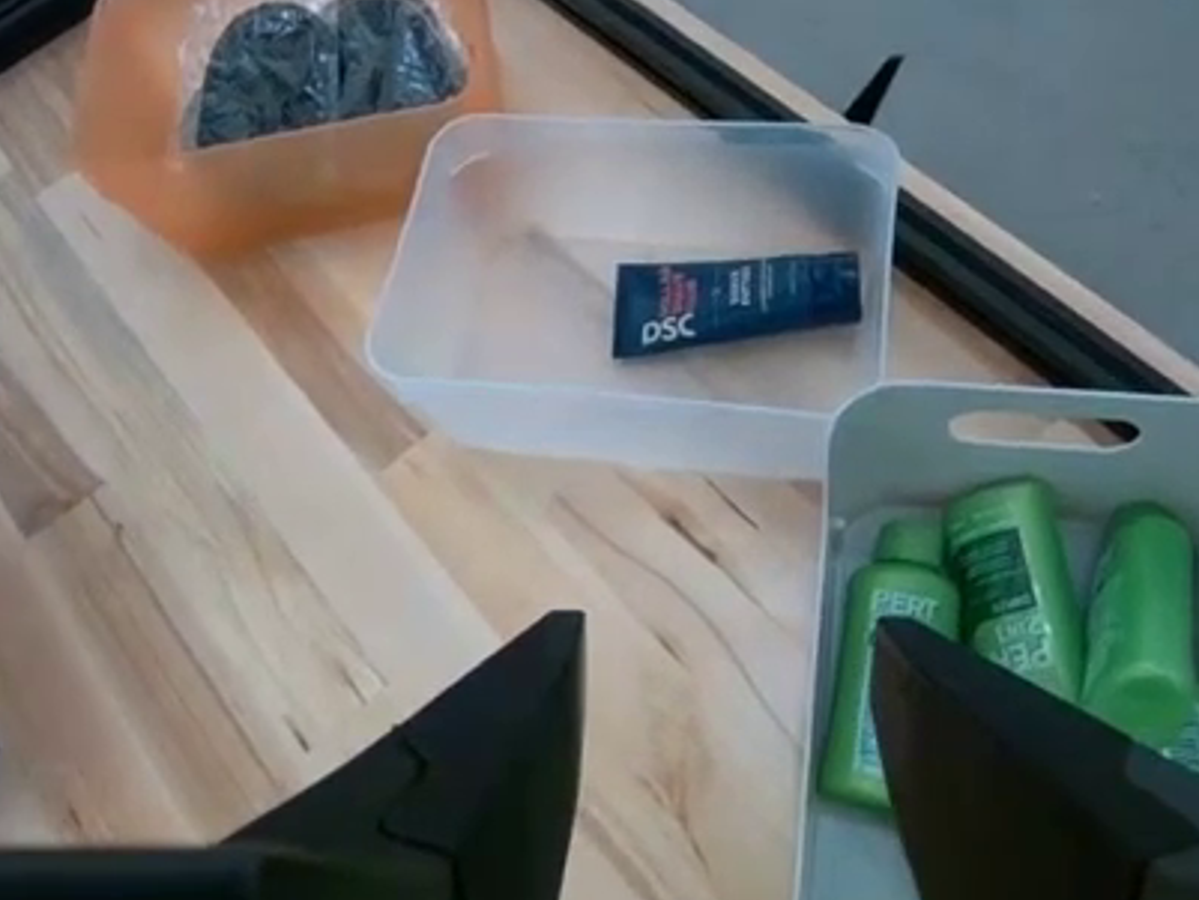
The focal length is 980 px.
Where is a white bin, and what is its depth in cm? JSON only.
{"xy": [560, 198], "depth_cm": 43.5}
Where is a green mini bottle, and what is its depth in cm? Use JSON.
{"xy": [1000, 518], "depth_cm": 33.1}
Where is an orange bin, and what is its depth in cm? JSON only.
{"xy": [228, 198], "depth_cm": 44.1}
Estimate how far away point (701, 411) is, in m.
0.33
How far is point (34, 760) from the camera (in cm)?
37.7
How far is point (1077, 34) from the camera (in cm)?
156.7
